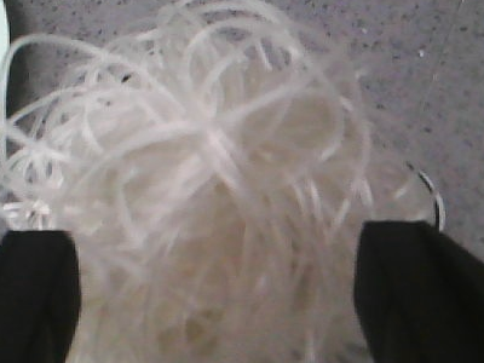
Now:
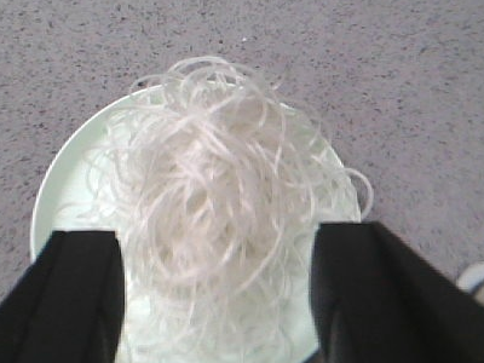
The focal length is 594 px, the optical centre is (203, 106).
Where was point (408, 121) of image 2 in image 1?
out of view
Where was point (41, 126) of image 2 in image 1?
out of view
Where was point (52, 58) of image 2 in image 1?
out of view
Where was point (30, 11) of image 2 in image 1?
out of view
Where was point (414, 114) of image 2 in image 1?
out of view
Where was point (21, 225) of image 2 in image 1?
out of view
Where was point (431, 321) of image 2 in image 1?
on the gripper
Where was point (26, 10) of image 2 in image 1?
out of view
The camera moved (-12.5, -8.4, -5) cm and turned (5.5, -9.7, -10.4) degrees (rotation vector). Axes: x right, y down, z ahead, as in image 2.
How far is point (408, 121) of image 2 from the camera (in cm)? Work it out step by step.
Match in image 1: out of view, so can't triangulate
Estimated depth ≈ 39.0 cm
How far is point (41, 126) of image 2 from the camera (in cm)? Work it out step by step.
Match in image 1: out of view, so can't triangulate
Estimated depth ≈ 38.4 cm
